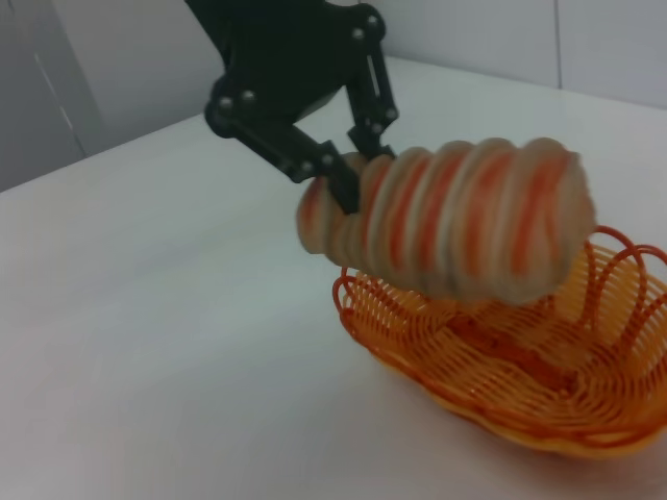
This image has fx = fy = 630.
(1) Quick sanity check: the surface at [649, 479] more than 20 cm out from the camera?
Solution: Yes
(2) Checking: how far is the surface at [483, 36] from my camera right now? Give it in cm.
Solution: 74.7 cm
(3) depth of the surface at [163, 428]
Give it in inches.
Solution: 14.4 in
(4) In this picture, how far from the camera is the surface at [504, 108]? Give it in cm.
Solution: 66.3 cm
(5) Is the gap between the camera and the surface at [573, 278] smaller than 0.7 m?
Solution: Yes
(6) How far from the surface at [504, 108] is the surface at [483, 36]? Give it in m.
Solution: 0.133 m
